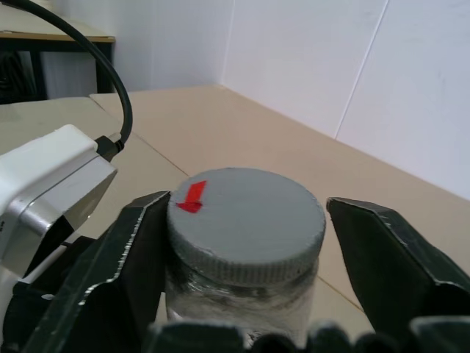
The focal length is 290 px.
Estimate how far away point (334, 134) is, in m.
0.69
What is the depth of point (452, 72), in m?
0.51
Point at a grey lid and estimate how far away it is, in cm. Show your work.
Location: (255, 233)
Edges: (168, 220), (323, 234)
Apparent size = sqrt((323 - 168)^2 + (234 - 220)^2) = 156 px
True size ≈ 4.2 cm
Depth = focal length * true size / apparent size = 290 * 4.2 / 156 = 7.8 cm
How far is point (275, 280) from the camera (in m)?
0.07
